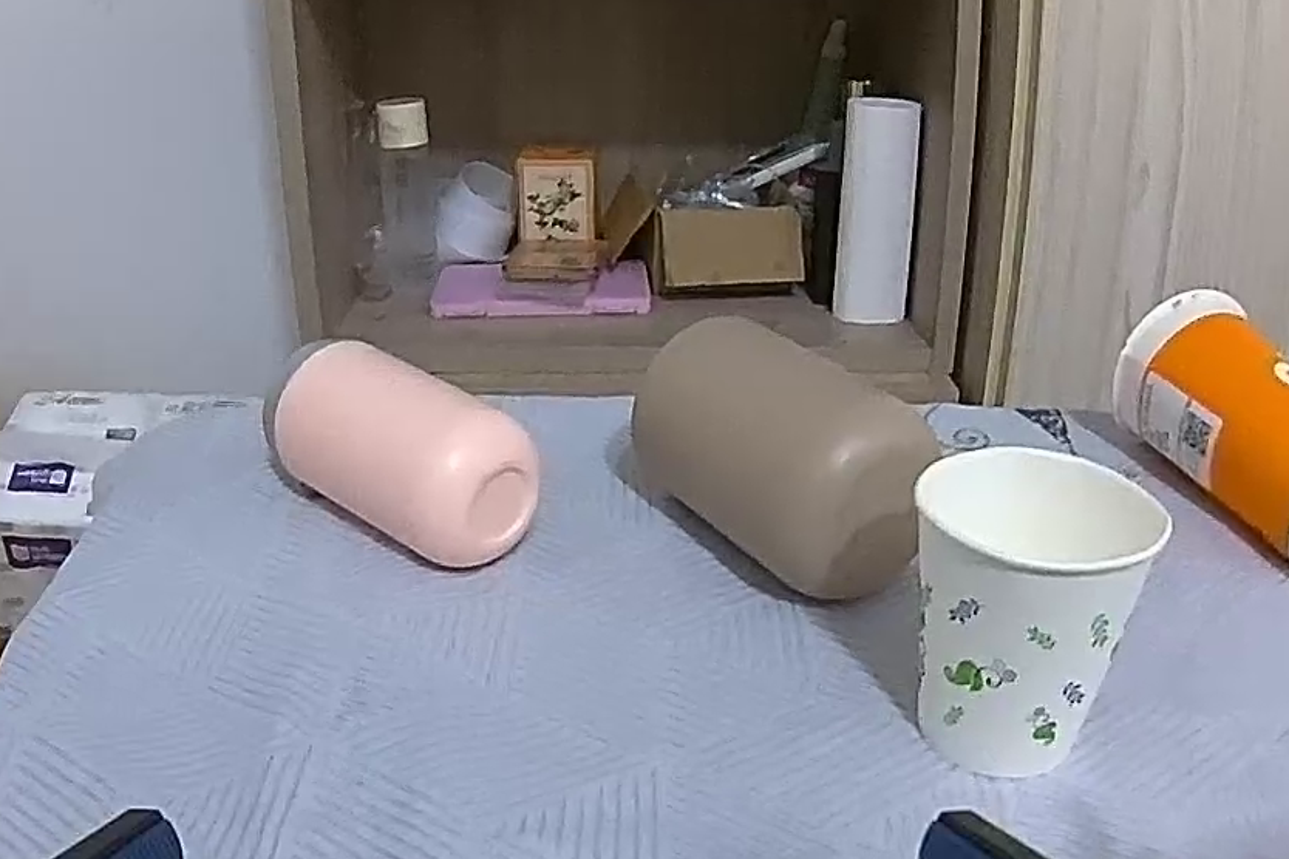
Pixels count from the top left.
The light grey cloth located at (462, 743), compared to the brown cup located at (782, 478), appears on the left side in the image.
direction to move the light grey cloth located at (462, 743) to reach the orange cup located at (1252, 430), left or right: right
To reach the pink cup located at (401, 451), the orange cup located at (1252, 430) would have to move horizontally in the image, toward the left.
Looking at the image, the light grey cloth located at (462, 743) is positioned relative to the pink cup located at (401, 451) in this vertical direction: down.
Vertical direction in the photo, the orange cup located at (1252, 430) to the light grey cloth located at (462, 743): down.
